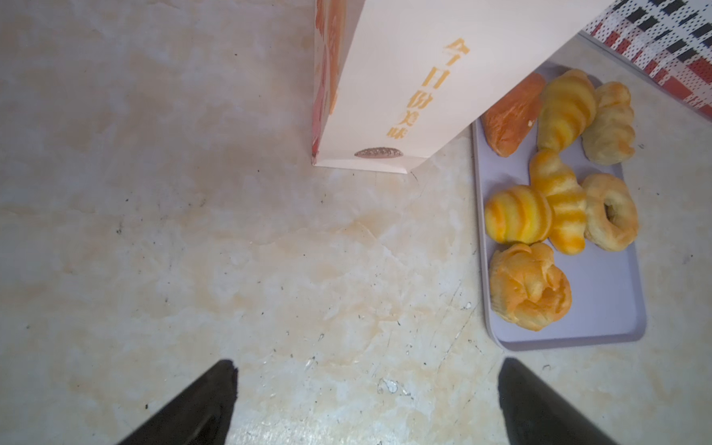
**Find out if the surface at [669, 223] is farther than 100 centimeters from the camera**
No

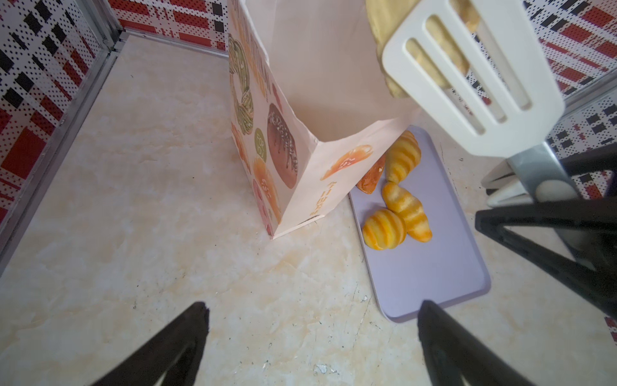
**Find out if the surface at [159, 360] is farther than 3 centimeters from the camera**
Yes

